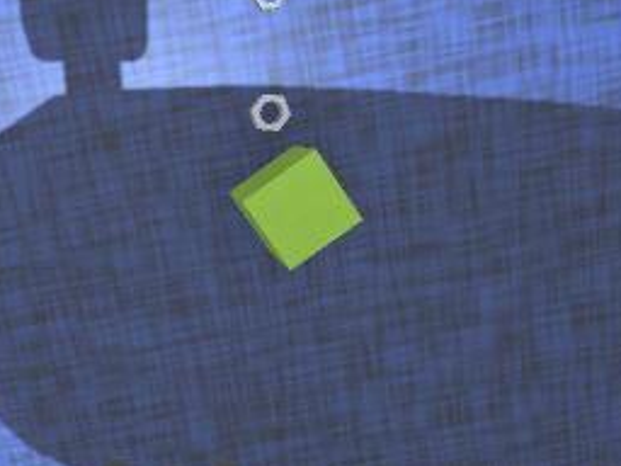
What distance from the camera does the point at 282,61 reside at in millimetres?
389

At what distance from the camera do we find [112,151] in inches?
14.52

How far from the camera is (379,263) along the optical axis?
0.425m

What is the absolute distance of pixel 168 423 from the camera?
405 millimetres

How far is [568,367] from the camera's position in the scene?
47.2 centimetres
